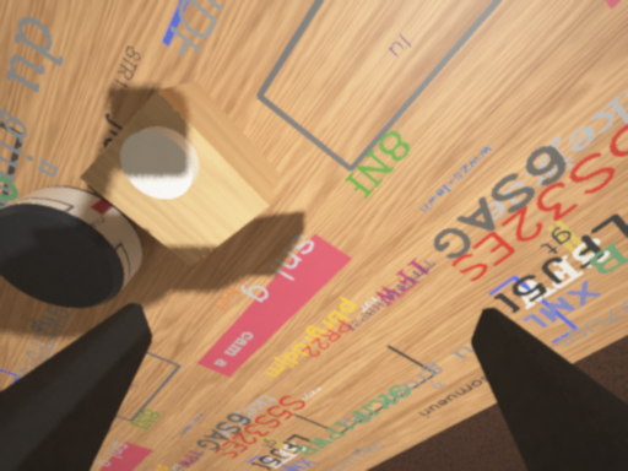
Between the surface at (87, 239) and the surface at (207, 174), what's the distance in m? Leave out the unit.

0.10

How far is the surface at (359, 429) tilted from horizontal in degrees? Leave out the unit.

0

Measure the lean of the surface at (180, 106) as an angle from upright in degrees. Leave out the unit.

1

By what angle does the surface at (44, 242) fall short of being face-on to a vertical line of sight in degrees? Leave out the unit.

0

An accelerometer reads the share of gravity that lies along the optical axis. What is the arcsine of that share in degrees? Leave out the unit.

59

